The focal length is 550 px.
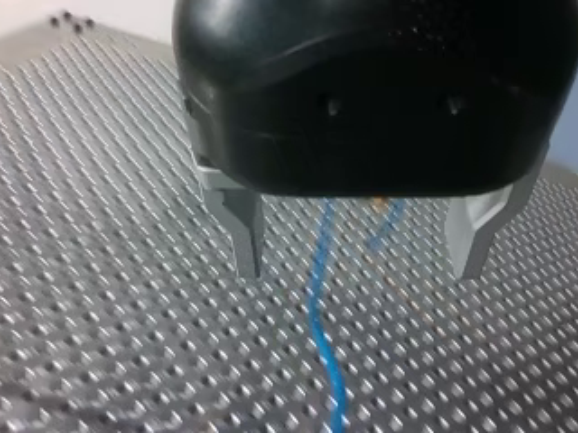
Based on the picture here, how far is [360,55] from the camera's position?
7.5cm

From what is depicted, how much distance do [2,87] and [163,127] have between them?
0.152 m

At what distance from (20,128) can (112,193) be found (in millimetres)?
118

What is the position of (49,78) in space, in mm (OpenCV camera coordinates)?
(-241, -139, 574)

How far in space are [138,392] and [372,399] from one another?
137mm

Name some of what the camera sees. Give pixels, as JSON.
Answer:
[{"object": "blue cable", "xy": [316, 320]}]

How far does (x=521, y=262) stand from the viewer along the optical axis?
1.611 ft

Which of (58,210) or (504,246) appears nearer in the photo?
(58,210)

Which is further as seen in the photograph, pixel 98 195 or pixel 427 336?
pixel 98 195

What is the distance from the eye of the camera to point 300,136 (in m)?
0.086

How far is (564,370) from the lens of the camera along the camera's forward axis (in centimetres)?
38.7

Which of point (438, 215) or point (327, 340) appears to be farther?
point (438, 215)

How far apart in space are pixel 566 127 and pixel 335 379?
2.621 feet

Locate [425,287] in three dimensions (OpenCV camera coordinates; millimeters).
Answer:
(108, 56, 428)

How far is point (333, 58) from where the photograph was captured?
7.6 centimetres

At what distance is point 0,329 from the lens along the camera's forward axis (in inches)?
12.37

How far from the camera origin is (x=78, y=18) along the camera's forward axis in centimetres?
72.8

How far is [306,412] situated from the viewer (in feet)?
1.029
